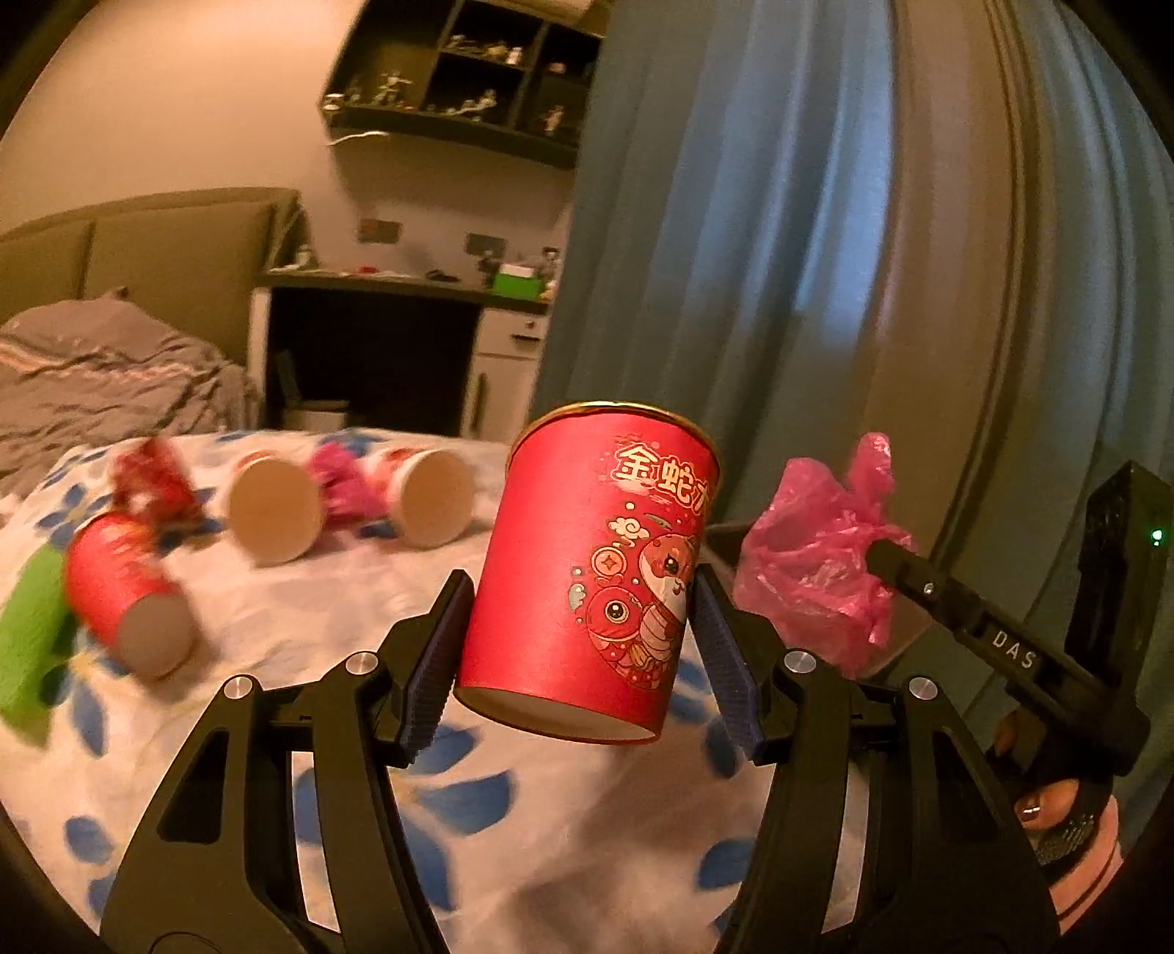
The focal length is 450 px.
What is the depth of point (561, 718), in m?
0.088
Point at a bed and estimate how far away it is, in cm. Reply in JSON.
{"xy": [558, 830], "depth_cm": 15.2}
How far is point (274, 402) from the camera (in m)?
1.189
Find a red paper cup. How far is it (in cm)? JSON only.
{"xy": [595, 573], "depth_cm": 9.2}
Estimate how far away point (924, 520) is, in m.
0.444
